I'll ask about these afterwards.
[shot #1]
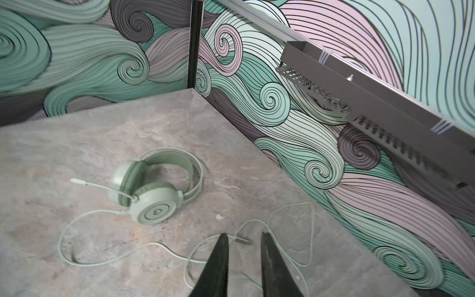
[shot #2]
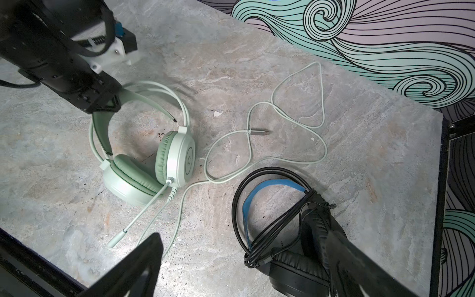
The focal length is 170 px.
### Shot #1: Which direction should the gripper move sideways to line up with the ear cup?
left

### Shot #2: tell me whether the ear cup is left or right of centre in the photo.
left

